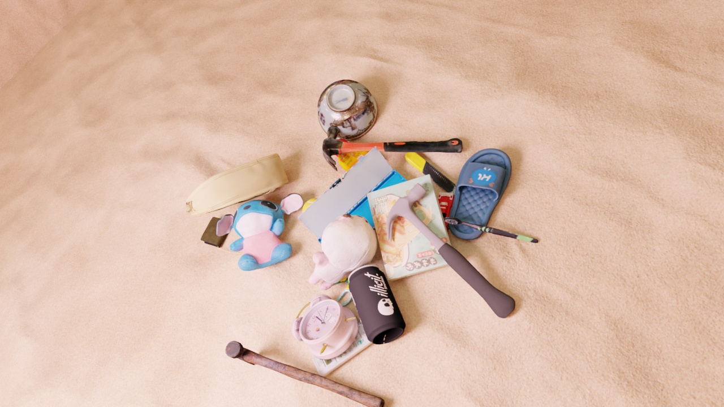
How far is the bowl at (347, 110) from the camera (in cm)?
131.2
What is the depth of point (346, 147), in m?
1.206
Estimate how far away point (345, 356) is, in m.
1.048
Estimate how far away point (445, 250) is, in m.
1.004
